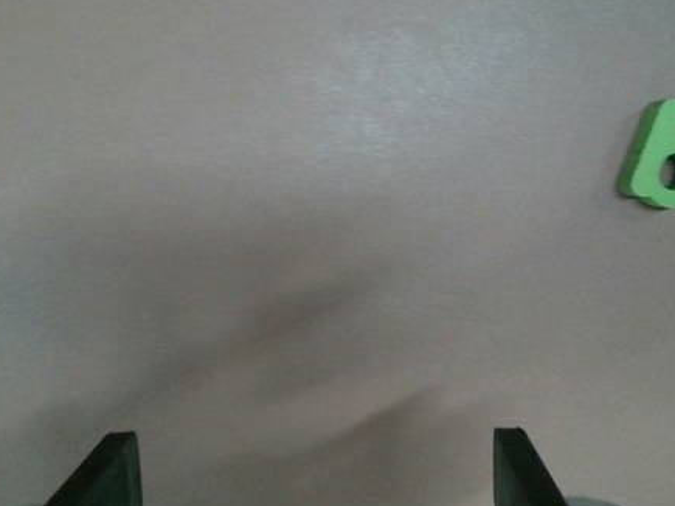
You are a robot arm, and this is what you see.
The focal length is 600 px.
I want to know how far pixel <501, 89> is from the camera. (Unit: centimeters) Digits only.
18.5

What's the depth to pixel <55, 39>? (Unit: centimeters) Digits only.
17.6

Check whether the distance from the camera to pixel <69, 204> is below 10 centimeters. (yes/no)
no

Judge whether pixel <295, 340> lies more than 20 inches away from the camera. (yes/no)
no

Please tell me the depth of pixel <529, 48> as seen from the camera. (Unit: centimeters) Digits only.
18.4

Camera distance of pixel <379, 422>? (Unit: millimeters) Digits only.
198

